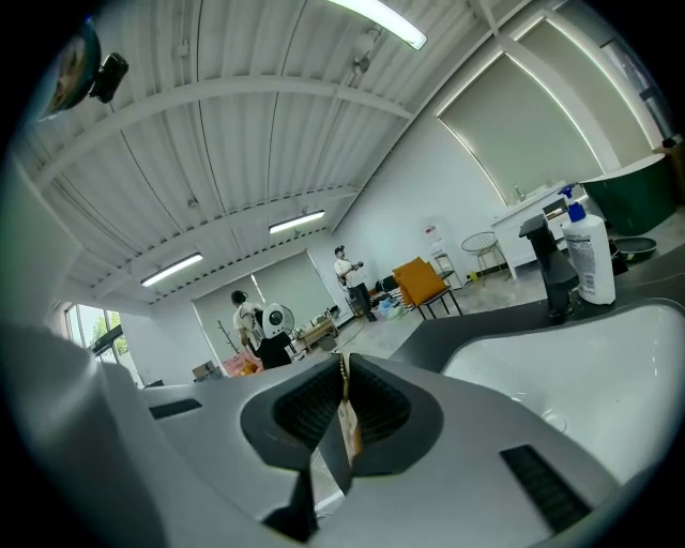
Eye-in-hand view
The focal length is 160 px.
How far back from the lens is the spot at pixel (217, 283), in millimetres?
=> 3629
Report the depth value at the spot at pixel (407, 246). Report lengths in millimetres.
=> 3302
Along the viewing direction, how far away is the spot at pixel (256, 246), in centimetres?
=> 383.5
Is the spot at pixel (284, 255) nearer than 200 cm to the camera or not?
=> No
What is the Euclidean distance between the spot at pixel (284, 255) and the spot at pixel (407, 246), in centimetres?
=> 333.9
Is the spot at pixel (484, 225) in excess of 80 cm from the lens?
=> Yes
